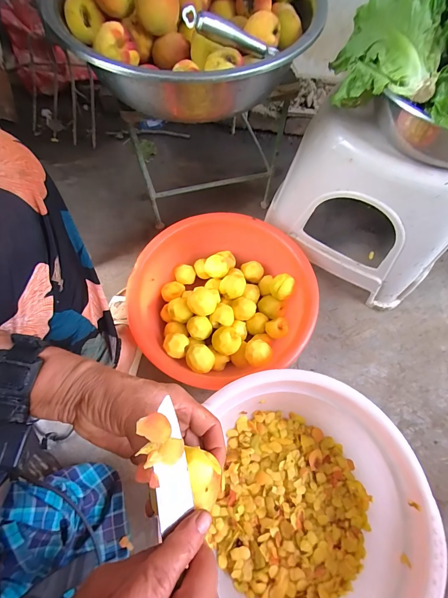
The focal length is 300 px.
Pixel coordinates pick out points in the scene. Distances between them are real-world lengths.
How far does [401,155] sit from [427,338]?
41.6 centimetres

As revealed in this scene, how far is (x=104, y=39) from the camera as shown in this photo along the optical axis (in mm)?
351

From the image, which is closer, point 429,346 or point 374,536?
point 374,536

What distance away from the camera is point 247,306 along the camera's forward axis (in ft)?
1.98

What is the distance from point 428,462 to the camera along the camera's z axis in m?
0.55

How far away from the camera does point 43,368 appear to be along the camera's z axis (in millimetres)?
246

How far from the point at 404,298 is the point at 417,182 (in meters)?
0.33

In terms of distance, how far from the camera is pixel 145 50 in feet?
1.35

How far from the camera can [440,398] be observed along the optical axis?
601 millimetres

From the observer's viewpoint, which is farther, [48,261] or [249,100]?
[249,100]

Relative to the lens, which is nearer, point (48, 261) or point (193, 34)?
point (48, 261)

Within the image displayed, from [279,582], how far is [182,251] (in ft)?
1.97

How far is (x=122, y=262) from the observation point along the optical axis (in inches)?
27.85

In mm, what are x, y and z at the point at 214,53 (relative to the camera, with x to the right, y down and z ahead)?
(-12, -303, 368)

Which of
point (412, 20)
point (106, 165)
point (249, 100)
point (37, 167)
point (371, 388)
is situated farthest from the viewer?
point (106, 165)

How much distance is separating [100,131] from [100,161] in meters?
0.15

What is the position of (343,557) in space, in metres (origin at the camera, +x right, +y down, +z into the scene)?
(0.187, 0.403, 0.465)

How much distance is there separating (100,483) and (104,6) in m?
0.70

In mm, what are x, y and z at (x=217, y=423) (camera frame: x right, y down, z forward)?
(-6, 116, 278)

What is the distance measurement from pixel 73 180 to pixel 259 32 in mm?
619

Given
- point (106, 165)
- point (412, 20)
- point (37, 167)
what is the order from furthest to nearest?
1. point (106, 165)
2. point (412, 20)
3. point (37, 167)

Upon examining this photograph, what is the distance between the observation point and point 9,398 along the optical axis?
239 mm

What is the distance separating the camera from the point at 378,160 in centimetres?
44.6
